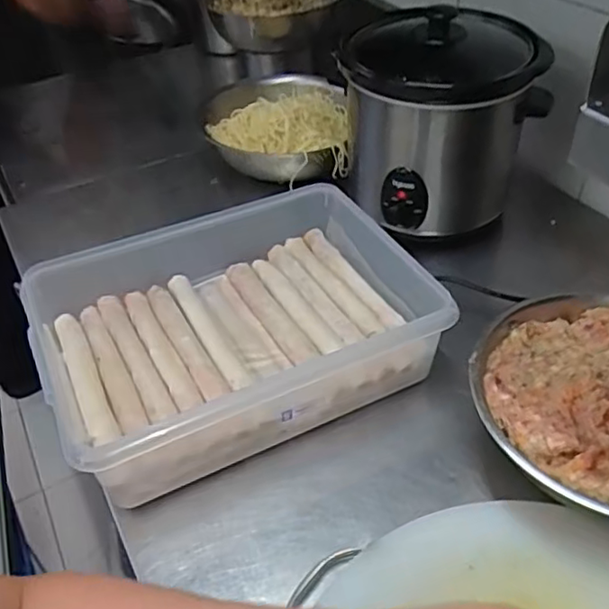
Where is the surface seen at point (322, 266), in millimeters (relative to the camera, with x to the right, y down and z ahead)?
(20, -43, 710)

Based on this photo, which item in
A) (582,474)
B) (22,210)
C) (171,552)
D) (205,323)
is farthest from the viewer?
(22,210)

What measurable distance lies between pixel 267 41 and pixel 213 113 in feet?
0.63

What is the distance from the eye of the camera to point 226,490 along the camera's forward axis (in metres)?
0.55

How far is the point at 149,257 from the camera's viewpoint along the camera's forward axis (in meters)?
0.67

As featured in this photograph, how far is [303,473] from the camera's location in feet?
1.84

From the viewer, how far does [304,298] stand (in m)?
0.68

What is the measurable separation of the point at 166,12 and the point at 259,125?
70.8 centimetres

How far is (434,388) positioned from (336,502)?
169 millimetres

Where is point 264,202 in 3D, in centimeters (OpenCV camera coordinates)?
(-4.5, -11.5, 70.5)

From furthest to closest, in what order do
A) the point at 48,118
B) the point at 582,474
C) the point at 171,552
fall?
the point at 48,118
the point at 171,552
the point at 582,474

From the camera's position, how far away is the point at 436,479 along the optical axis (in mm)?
555

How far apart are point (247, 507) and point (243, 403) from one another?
0.10 meters

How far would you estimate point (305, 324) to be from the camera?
0.64 m

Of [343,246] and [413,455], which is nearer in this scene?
[413,455]

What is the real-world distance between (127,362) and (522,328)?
37.9 centimetres

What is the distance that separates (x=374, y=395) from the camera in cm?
60.5

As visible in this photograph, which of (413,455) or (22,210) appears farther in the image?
(22,210)

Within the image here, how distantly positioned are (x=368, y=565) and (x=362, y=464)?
0.10 meters

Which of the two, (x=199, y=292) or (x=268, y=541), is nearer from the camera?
(x=268, y=541)

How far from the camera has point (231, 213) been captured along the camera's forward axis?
69.1cm

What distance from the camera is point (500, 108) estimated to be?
0.67 meters

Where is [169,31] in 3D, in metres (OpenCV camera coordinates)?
(-0.318, -0.644, 1.496)
